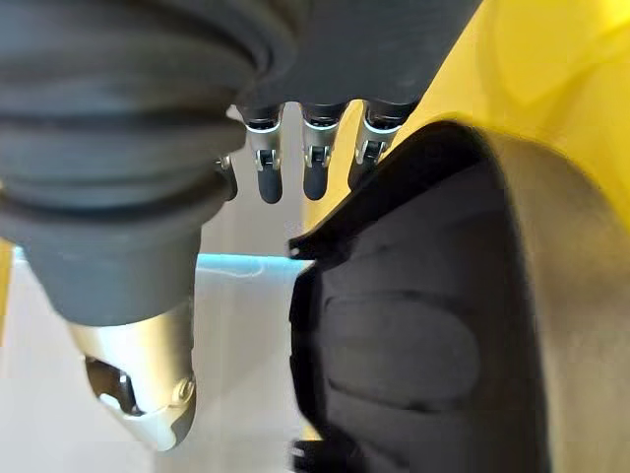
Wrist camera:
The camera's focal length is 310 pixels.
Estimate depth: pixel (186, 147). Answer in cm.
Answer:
5.2 cm
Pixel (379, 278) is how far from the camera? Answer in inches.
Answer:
8.3 in
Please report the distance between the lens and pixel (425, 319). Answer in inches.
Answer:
6.8 in
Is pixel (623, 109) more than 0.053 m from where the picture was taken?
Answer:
yes
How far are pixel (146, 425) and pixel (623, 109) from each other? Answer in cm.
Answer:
21.1 cm
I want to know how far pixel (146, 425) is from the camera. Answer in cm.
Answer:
9.0 cm
